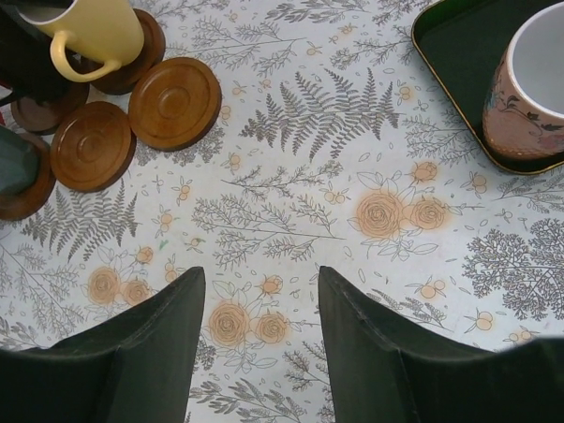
if the hand moves 500 mm straight ahead, does it still fall short of the pale yellow cup
no
In a straight line, how far is the tray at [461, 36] from the fingertips? Tell me briefly.
334 mm, roughly.
In the left-right direction, how far is the pale yellow cup from the fingers? Tell me briefly.
My estimate is 157 mm left.
